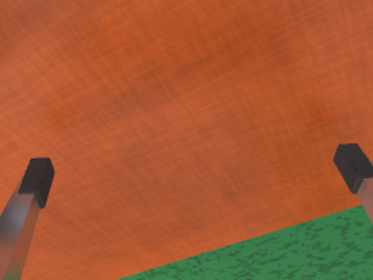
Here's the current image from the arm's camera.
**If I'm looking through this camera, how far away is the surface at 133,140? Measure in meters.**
0.124 m

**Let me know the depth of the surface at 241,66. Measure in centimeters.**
10.5 cm

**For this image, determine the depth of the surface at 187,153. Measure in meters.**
0.130 m

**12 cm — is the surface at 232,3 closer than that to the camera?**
yes

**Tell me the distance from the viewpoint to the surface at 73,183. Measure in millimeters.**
138 mm

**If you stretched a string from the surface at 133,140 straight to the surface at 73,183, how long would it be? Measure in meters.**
0.034 m

